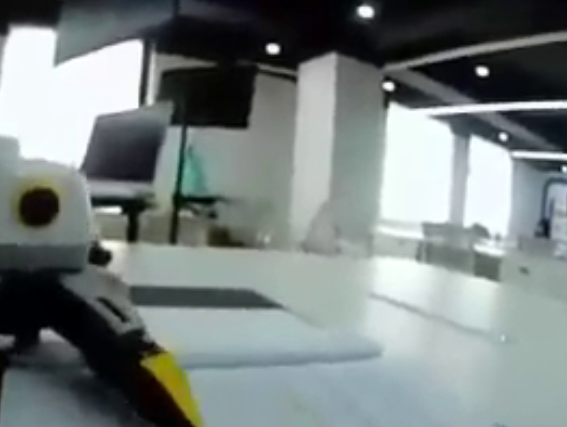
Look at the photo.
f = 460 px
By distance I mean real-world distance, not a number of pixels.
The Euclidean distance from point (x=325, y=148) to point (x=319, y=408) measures 4751 millimetres.
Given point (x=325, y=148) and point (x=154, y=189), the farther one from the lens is point (x=325, y=148).
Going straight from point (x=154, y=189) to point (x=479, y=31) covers 4177 millimetres.
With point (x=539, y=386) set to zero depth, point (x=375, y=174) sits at 4868 millimetres.
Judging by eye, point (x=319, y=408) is 281 millimetres from the camera.
